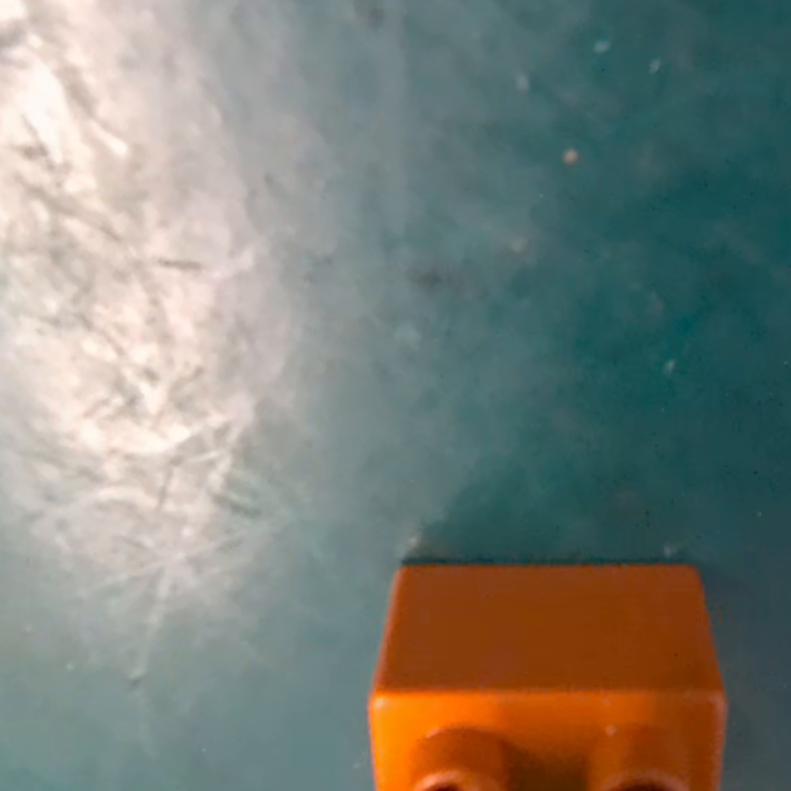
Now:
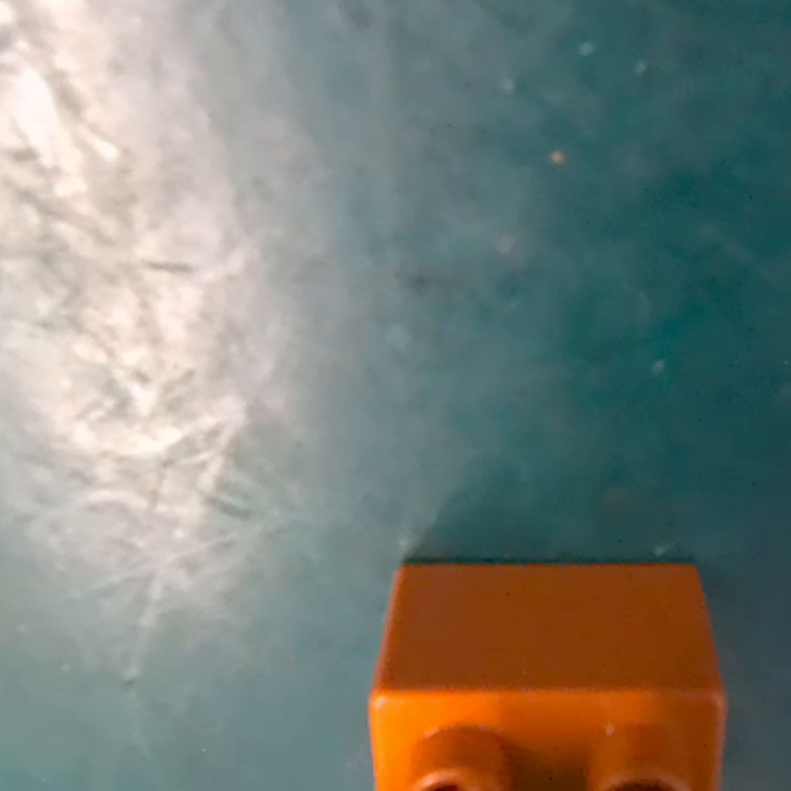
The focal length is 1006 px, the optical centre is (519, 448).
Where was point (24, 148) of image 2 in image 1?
[34, 144]
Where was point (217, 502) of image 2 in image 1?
[225, 500]
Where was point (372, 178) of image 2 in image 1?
[384, 176]
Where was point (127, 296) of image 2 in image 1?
[137, 293]
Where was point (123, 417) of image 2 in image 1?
[131, 414]
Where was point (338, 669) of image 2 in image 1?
[342, 668]
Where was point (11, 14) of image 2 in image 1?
[22, 8]
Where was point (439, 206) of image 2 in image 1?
[451, 205]
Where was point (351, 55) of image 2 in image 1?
[364, 53]
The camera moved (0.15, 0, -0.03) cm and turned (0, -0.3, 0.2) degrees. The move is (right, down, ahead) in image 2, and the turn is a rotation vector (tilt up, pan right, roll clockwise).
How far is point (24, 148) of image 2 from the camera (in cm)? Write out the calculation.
Same point in image 1: (34, 144)
Lens distortion: small, but non-square pixels can throw off triangulation
Depth by eye ≈ 8.6 cm
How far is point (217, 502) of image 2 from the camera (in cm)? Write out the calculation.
Same point in image 1: (225, 500)
Lens distortion: small
Without the rotation = (225, 500) rotated by (0, 0.3, -0.2) degrees = (231, 501)
Parallax in x = 231 - 217 = 14 px
Pixels from centre = 231 - 519 = -288 px
Depth = (focal length * move right - pixels from centre * move ahead) / parallax = (1006 * 0.15 - (-288) * (-0.03)) / 14 = (150.9 - 8.64) / 14 = 142.26 / 14 = 10.2 cm
